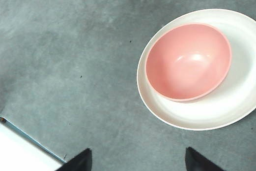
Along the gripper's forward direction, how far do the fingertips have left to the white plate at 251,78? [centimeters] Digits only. 20.8
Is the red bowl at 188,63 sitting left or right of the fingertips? right
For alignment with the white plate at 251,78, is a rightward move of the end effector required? yes
